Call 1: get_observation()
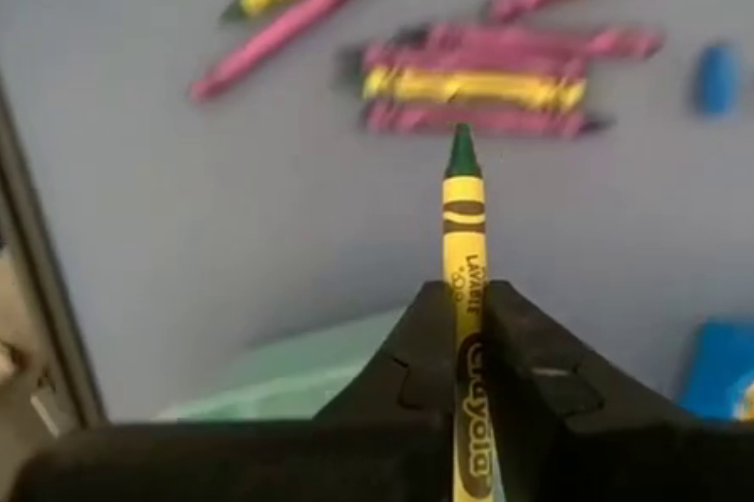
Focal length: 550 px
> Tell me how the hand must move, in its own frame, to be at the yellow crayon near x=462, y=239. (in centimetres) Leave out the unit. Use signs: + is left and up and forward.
+0.3, +1.8, -0.4
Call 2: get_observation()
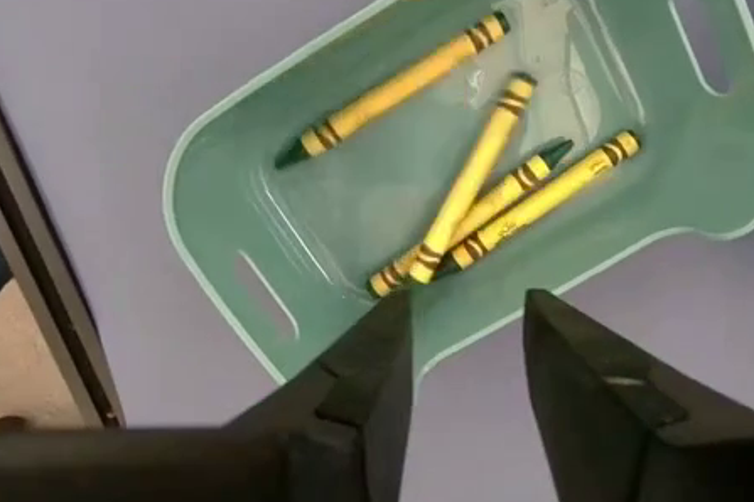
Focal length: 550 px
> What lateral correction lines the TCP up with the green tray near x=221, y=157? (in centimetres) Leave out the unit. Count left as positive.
+7.0
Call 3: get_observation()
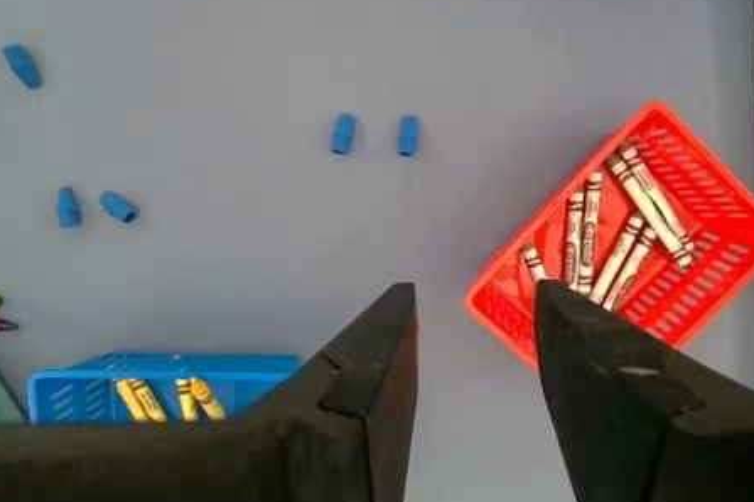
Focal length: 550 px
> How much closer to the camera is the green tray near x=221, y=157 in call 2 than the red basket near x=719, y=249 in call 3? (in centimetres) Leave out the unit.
17.2
